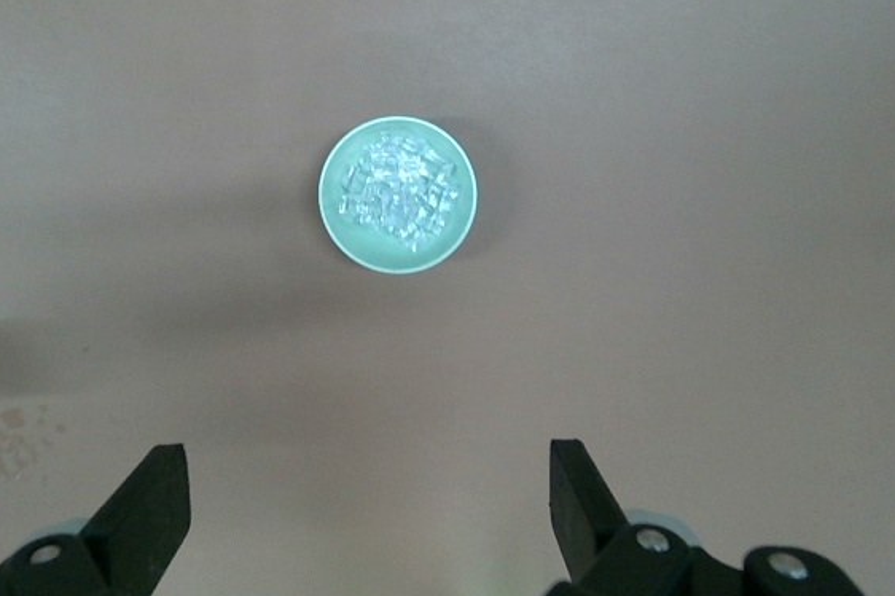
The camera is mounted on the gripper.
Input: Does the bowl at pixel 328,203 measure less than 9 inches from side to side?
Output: yes
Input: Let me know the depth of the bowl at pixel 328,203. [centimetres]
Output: 54.0
